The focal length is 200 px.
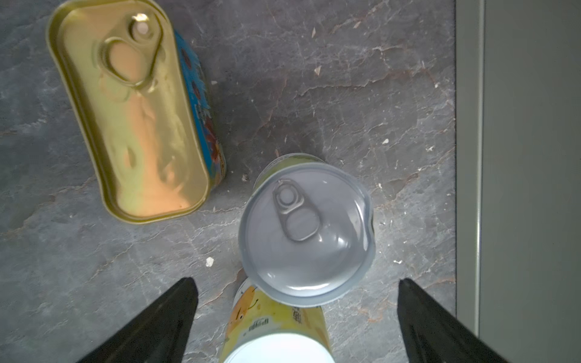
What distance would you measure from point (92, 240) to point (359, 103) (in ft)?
0.75

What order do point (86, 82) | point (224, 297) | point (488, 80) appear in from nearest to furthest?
1. point (86, 82)
2. point (488, 80)
3. point (224, 297)

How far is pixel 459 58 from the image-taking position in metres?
0.16

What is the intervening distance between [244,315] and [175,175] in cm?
9.6

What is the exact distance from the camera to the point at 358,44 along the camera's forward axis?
0.15 metres

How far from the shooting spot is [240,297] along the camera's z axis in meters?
0.16

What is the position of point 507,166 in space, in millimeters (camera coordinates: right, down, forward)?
(146, -6, 139)

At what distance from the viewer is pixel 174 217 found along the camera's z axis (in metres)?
0.11

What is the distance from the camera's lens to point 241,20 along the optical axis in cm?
14.3

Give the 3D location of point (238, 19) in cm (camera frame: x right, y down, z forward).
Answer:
(-3.9, -10.2, 14.2)

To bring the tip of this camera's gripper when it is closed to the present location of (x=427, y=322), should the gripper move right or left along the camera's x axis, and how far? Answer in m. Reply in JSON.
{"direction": "right", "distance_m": 0.048}

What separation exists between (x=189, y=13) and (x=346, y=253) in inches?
6.97

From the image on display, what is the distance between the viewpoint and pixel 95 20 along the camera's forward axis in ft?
0.31

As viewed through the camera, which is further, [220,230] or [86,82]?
[220,230]

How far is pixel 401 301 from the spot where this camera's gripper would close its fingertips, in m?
0.05

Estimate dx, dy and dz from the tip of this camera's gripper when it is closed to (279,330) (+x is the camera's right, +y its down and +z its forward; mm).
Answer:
(-8, 32, 22)

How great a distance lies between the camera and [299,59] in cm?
15.0

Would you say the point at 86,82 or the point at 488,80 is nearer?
the point at 86,82

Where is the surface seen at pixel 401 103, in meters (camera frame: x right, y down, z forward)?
(0.085, -0.053, 0.163)

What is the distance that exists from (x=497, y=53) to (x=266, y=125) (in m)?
0.16

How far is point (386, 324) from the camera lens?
19.4cm

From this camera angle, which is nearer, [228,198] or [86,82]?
[86,82]

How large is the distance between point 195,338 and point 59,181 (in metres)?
0.16

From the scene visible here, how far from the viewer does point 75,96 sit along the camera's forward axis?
3.84 inches

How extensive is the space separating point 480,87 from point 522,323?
161 millimetres

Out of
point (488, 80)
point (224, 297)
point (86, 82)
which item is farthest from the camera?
point (224, 297)

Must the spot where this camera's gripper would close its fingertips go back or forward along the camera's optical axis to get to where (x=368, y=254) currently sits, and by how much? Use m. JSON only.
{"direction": "forward", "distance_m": 0.018}
